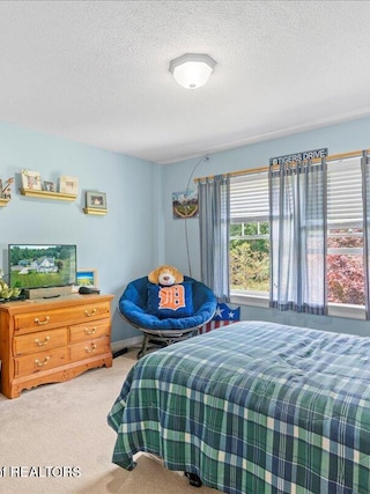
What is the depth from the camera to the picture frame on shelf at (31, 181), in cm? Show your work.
Edges: (31, 170), (31, 191)
Physical size across the line of sight: about 20.8 cm
Apparent size = 191 - 170 = 21 px
Focal length: about 350 px
Depth = focal length * physical size / apparent size = 350 * 20.8 / 21 = 346.7 cm
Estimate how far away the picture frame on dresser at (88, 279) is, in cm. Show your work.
Edges: (76, 278), (98, 278)
Physical size across the line of sight: about 25.5 cm
Apparent size = 98 - 76 = 22 px
Depth = focal length * physical size / apparent size = 350 * 25.5 / 22 = 405.7 cm
